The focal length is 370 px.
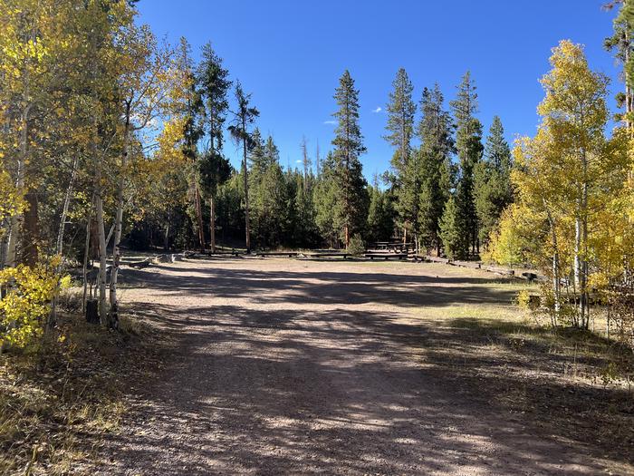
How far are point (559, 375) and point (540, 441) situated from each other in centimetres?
353

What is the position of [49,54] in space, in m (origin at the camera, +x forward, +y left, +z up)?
(5.72, 4.14, 2.83)

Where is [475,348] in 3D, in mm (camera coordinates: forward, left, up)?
(9602, -4105, -2870)

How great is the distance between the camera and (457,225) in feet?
122

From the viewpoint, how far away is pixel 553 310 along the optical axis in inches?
460

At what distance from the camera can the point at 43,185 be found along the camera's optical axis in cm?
861

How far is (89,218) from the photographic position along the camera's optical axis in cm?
992

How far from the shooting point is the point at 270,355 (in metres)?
8.69

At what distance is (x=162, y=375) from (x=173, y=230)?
1747 inches

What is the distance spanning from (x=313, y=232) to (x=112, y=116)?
51.3 metres

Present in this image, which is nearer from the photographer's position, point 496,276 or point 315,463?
point 315,463

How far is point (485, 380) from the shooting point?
7.34 m

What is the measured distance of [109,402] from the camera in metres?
5.74

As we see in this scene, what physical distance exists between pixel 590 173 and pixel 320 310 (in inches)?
393

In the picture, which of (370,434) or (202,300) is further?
(202,300)

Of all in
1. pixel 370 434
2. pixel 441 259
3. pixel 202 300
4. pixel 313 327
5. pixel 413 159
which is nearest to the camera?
pixel 370 434

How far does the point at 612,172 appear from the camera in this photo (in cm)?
1159

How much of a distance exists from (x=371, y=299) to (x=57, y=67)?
14.0 meters

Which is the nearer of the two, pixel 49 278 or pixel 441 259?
pixel 49 278

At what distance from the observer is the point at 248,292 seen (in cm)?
1795

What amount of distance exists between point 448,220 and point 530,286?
1653cm

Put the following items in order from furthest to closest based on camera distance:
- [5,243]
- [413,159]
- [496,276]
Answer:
1. [413,159]
2. [496,276]
3. [5,243]

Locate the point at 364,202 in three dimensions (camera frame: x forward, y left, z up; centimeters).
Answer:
(4438, -571, 424)
